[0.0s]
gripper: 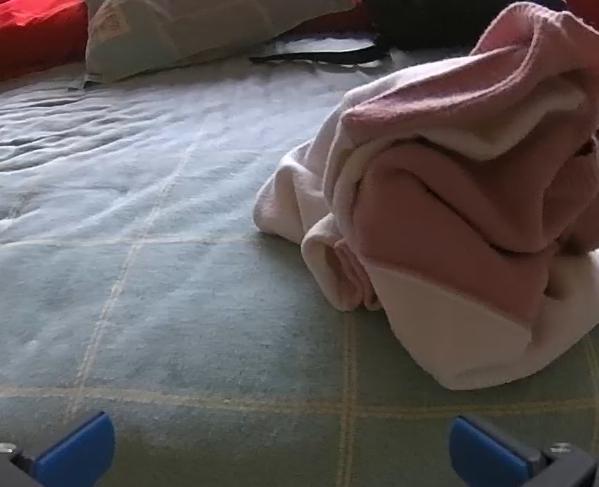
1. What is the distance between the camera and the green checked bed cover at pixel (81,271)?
0.361 m.
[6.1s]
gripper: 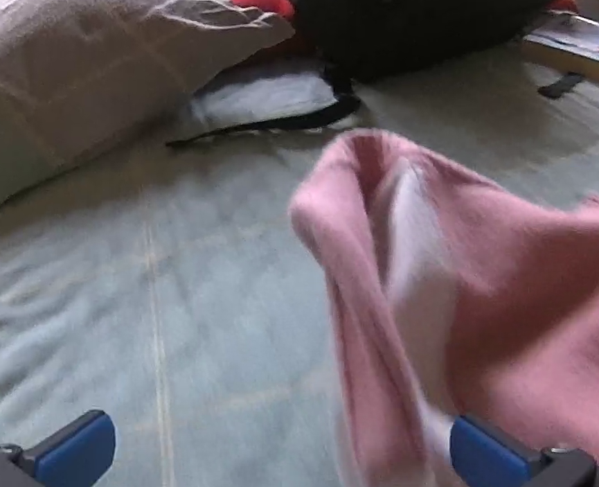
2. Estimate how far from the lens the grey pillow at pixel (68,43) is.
0.503 m.
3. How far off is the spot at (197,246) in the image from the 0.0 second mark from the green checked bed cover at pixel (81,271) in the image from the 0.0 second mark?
0.090 m.
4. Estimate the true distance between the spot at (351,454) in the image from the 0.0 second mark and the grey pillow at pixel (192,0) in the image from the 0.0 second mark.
0.758 m.
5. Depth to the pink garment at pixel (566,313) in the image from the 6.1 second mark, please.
0.180 m.
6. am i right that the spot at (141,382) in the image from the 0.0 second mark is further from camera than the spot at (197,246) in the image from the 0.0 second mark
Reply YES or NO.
NO.
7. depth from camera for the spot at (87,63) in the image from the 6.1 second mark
0.501 m.
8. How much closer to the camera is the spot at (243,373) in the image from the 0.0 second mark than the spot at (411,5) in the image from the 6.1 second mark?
0.206 m.
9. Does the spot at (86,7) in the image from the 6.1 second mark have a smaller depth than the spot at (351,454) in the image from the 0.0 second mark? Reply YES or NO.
NO.
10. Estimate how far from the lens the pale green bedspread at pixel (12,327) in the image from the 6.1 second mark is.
0.339 m.
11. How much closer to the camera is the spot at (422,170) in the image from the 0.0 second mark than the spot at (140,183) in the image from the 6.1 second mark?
0.205 m.
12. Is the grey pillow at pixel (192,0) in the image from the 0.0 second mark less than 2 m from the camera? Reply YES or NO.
YES.
